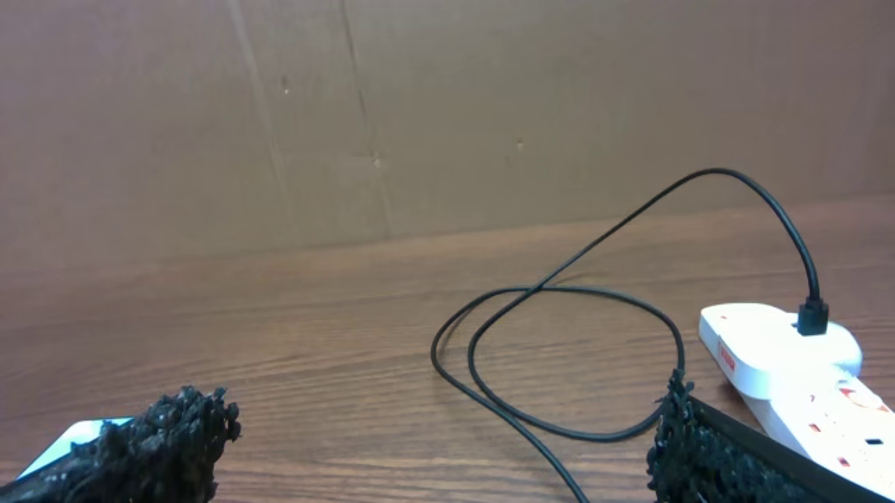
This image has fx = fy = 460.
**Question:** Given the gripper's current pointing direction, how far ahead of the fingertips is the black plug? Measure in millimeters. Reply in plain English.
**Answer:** Moving straight along its axis, the tool tip reaches the level of the black plug after 157 millimetres.

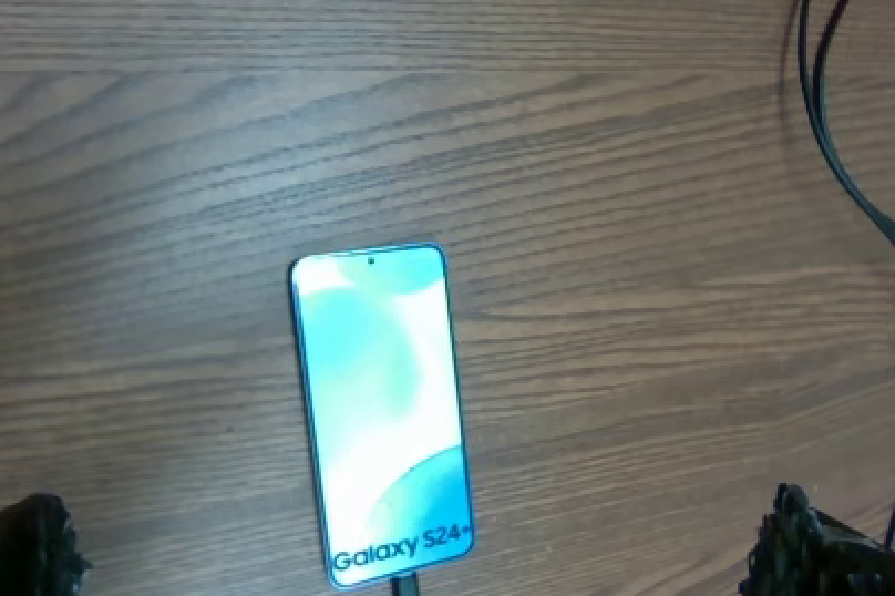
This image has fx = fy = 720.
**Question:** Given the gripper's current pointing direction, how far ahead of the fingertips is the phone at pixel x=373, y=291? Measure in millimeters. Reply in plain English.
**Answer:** Moving straight along its axis, the tool tip reaches the level of the phone after 231 millimetres.

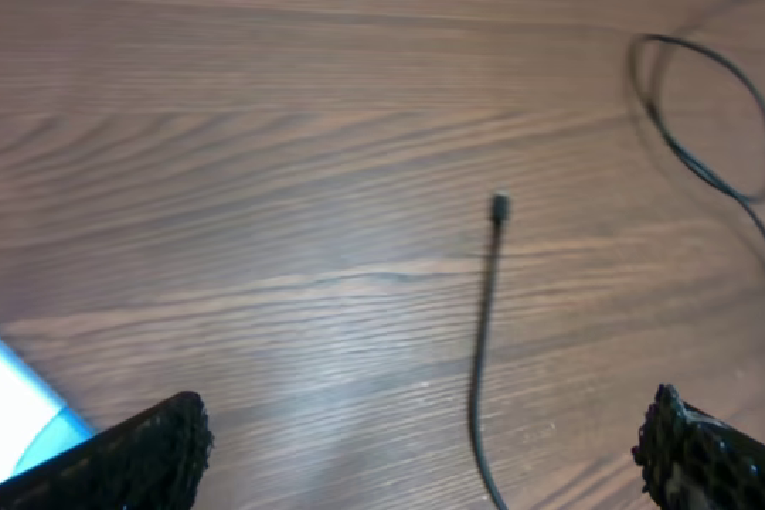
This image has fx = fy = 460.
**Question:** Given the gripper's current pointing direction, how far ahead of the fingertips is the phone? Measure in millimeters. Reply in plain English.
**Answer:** Moving straight along its axis, the tool tip reaches the level of the phone after 90 millimetres.

